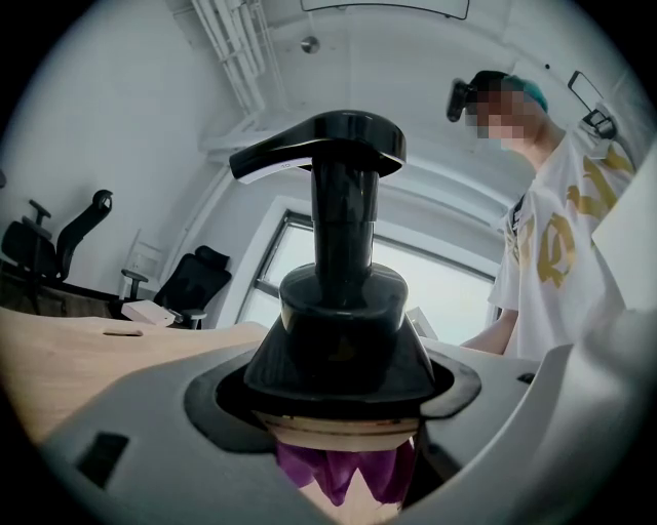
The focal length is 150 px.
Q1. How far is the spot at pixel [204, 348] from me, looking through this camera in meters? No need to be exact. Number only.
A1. 0.4

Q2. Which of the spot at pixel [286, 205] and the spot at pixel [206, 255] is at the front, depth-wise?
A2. spot at pixel [206, 255]

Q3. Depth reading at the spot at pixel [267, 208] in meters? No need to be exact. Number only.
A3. 1.4

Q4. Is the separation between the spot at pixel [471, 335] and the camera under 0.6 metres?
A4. no

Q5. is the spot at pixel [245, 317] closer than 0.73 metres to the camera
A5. no

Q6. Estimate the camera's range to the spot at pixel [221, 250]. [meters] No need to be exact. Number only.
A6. 1.3

